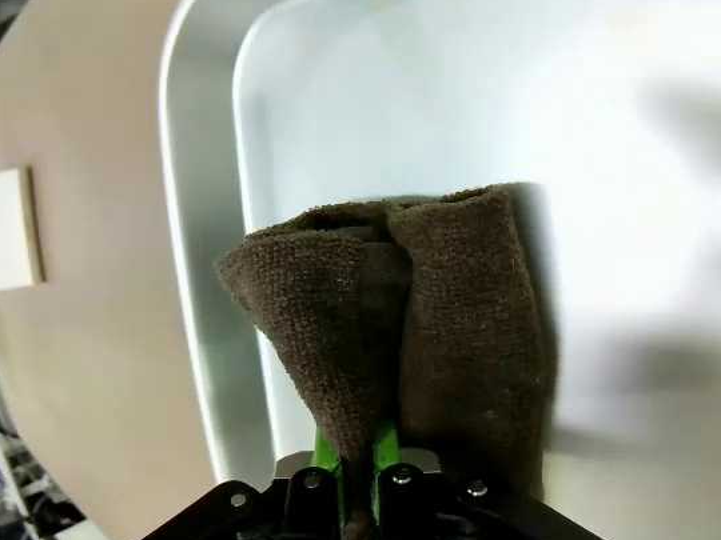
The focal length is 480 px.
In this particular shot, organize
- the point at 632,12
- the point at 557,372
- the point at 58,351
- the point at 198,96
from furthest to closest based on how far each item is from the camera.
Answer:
the point at 58,351 > the point at 198,96 > the point at 557,372 > the point at 632,12

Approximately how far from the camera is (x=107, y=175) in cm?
26.2

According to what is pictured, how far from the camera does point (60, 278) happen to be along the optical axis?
1.140 feet

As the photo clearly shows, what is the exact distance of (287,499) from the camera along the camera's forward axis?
0.096m

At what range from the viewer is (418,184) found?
143 millimetres

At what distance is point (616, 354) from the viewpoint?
0.116 m

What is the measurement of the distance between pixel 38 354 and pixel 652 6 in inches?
22.90

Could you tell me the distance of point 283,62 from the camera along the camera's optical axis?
163 millimetres

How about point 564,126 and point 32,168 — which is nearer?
point 564,126

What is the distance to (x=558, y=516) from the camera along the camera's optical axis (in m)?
0.082

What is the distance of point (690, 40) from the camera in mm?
88

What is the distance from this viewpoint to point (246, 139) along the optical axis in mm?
181

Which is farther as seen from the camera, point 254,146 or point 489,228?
point 254,146

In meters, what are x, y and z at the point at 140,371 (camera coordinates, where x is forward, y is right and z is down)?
(0.281, -0.138, 0.064)

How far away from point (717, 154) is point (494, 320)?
0.071m

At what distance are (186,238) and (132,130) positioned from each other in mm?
100

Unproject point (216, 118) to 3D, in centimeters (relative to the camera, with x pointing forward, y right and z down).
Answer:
(17.8, -5.6, -6.0)

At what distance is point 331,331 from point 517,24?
9.5 centimetres

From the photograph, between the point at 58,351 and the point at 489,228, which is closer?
the point at 489,228

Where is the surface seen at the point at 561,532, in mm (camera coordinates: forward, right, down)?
(78, 39, 49)

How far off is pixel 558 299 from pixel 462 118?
56 millimetres

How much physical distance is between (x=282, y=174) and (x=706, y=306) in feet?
0.471

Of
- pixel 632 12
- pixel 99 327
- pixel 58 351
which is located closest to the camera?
pixel 632 12
